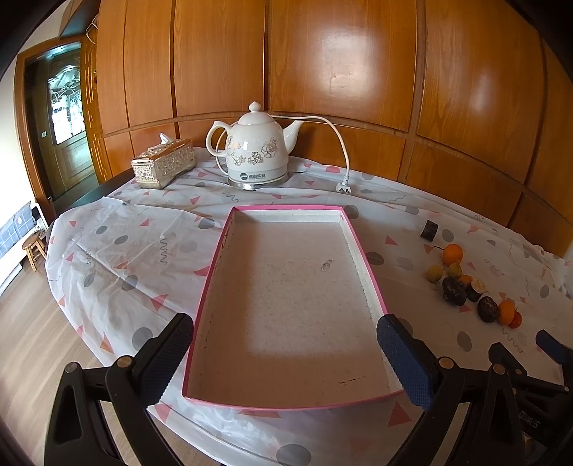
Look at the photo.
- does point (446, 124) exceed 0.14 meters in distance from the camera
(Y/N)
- Y
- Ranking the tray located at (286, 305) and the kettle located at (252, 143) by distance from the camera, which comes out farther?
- The kettle
